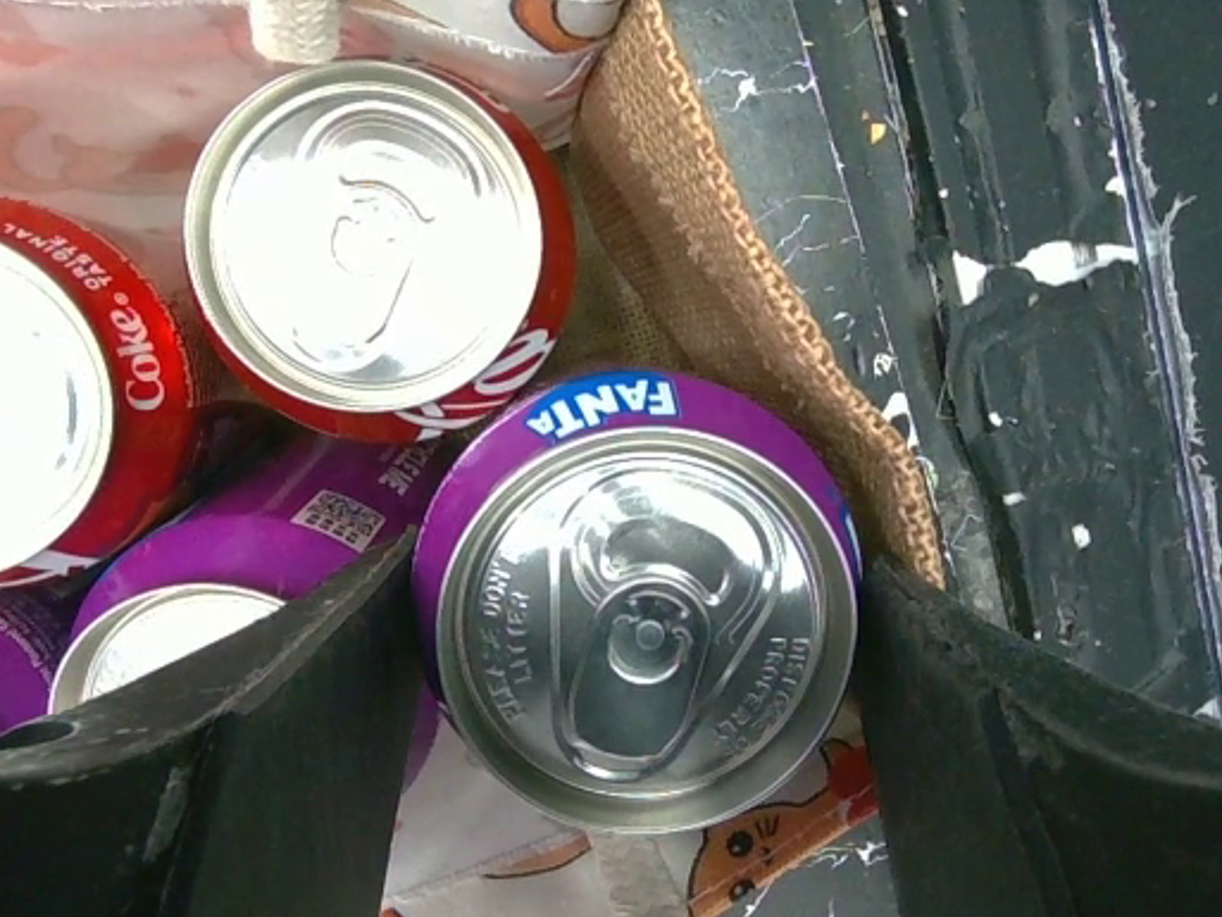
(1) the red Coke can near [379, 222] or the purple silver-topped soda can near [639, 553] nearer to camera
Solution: purple silver-topped soda can
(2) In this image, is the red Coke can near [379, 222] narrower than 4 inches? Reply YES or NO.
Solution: YES
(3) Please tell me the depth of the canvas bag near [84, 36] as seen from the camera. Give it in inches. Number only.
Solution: 5.2
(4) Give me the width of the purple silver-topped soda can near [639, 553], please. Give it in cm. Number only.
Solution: 5.6
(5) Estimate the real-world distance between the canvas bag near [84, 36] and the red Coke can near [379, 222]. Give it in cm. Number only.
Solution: 4.8
